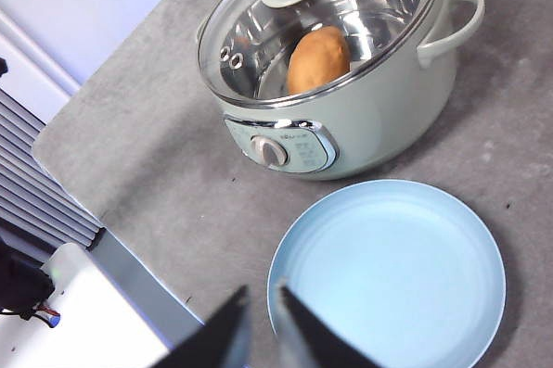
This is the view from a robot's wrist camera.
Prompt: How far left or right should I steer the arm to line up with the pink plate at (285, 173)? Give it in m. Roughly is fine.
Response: I can't spot any pink plate.

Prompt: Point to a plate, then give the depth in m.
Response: (391, 276), 0.38 meters

